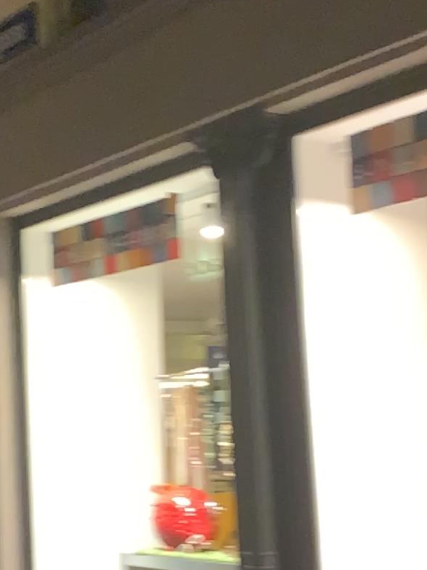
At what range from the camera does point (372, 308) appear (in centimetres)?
460

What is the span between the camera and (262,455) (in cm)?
445

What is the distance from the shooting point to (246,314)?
4562mm

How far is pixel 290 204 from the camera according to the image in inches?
175

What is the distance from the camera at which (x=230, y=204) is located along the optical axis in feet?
15.3

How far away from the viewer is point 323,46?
4171mm

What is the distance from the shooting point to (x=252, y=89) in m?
4.47

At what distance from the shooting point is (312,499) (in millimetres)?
4348
